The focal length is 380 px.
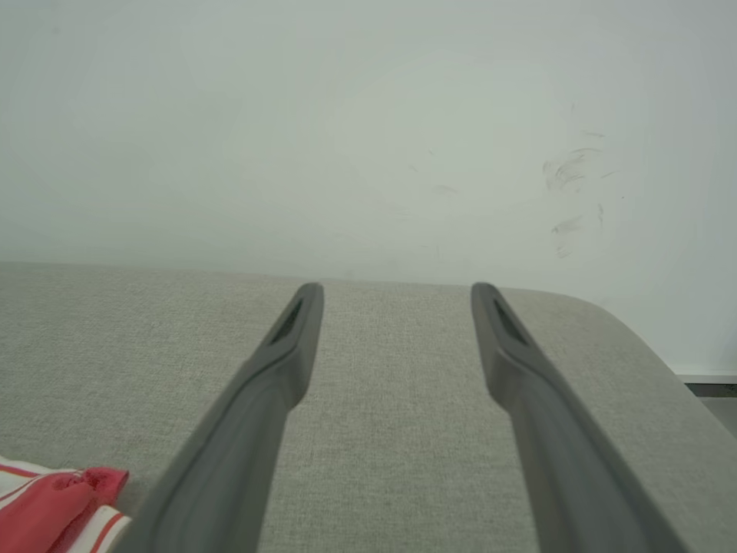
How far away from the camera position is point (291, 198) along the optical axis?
1.925ft

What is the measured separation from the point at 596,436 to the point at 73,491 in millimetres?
224

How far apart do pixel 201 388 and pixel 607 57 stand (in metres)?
0.63

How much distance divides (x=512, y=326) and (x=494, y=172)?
524 millimetres

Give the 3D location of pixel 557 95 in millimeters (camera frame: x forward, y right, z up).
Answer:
(505, 269, 258)

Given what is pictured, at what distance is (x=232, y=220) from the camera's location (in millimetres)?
607

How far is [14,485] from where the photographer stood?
0.20 meters

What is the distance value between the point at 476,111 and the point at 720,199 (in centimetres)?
44.5

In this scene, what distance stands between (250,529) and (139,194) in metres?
0.65

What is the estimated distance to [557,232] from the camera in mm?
597

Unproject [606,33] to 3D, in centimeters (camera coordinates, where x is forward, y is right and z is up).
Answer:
(46.8, 32.1, 33.0)

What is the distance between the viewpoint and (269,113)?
0.53m

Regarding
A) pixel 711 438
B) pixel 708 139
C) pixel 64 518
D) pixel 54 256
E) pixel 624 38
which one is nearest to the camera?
pixel 64 518

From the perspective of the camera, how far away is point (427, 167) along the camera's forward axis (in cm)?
55.8

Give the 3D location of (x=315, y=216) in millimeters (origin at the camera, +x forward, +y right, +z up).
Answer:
(599, -82, 95)

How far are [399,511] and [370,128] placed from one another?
0.48 m

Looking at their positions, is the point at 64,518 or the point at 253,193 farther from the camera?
the point at 253,193

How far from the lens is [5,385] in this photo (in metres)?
0.27

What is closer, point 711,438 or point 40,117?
point 711,438

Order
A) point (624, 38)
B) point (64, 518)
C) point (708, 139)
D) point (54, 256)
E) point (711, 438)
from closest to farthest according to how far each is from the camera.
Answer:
1. point (64, 518)
2. point (711, 438)
3. point (624, 38)
4. point (708, 139)
5. point (54, 256)

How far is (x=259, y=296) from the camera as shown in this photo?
0.39 meters

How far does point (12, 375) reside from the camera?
0.27m

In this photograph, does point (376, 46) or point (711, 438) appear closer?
point (711, 438)
